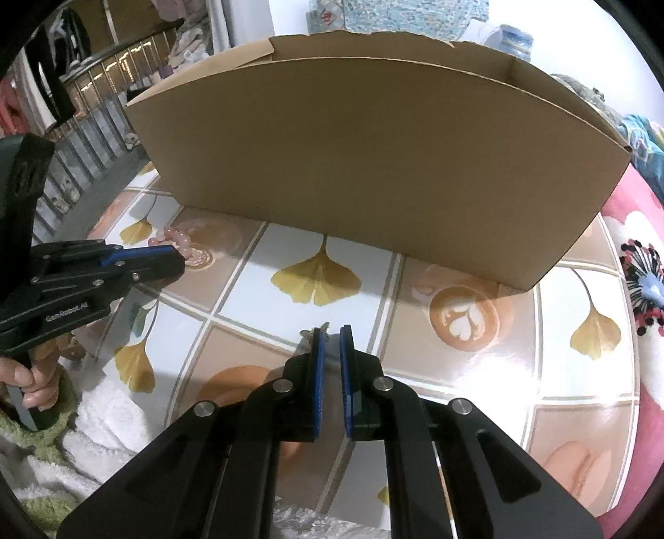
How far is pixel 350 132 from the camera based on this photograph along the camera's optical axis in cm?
9.2

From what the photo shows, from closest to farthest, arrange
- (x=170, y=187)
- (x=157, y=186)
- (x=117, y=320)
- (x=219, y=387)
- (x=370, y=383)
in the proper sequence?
(x=370, y=383) → (x=219, y=387) → (x=117, y=320) → (x=170, y=187) → (x=157, y=186)

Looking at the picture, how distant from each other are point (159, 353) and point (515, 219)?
8.45 inches

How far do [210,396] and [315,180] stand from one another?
131 millimetres

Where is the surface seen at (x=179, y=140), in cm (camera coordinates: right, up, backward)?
(-9.7, 8.7, -12.8)

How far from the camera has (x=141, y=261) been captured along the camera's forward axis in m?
0.130

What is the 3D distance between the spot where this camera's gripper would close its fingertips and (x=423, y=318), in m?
0.051

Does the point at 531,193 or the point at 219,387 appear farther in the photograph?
the point at 219,387

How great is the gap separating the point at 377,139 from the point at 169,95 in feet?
0.382

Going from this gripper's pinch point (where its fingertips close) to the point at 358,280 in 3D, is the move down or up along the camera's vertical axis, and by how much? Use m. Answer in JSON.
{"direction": "up", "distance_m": 0.033}

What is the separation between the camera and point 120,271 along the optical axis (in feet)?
0.367

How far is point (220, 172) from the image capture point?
14.5 cm

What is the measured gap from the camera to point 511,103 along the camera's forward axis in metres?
0.053

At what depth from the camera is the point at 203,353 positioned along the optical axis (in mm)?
132

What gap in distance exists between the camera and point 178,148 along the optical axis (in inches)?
5.32

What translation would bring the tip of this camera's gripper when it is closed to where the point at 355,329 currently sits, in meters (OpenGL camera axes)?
(0.012, 0.007, -0.004)

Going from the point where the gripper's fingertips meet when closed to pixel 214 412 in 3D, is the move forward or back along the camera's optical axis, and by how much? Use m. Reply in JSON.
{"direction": "back", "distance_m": 0.069}

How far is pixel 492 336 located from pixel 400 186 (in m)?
0.097

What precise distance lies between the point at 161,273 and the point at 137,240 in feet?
0.298

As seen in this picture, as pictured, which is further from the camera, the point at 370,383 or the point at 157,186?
the point at 157,186

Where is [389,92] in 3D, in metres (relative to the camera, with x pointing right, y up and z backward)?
(0.020, 0.063, -0.071)

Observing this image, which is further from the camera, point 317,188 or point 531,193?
point 317,188

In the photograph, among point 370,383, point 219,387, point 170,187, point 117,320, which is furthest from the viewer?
point 170,187

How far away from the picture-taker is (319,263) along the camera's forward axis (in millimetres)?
157

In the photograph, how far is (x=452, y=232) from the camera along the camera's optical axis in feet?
0.393

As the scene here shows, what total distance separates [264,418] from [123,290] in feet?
0.411

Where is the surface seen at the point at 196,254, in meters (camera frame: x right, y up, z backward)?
(-0.101, 0.015, -0.173)
